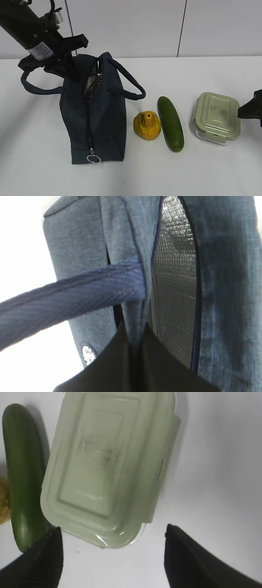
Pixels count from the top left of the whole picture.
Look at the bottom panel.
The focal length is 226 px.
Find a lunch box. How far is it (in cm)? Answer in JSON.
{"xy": [105, 461], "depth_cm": 19.0}
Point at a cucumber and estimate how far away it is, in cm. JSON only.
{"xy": [23, 474], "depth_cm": 25.8}
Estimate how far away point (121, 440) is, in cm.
18.5
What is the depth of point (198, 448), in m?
0.217
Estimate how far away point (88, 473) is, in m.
0.195
